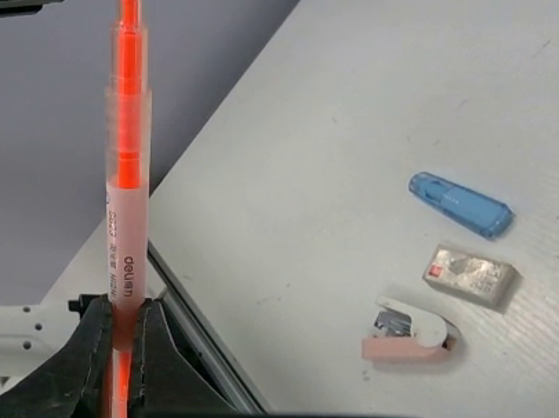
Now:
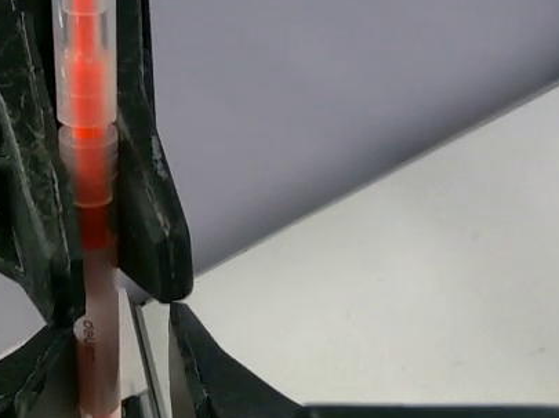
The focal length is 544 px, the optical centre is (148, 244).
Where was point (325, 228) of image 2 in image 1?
[280, 53]
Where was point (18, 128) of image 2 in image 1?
moved
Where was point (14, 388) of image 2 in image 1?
on the gripper
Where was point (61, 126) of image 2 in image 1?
moved
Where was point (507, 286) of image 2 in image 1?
[486, 4]
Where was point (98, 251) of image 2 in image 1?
moved
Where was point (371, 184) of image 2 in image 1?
out of view
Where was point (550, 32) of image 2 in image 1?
out of view
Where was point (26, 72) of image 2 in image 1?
moved
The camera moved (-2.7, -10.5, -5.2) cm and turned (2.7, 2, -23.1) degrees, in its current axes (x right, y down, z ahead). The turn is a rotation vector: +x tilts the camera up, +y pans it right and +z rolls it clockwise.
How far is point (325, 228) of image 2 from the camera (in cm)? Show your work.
In image 1: (280, 53)
Lens distortion: small
Corrected for the turn = (280, 53) rotated by (-2.7, -2, 23.1) degrees = (317, 144)
Shift in y = 144 - 228 = -84 px
Pixels from centre = 144 - 244 = -100 px
Depth = (focal length * move down - pixels from centre * move ahead) / shift = (544 * (-10.5) - (-100) * (-5.2)) / (-84) = (-5712 - 520) / (-84) = -6232 / (-84) = 74.2 cm
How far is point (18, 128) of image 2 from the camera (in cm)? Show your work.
In image 1: it moved, so can't triangulate
Estimated depth ~ 10.1 cm
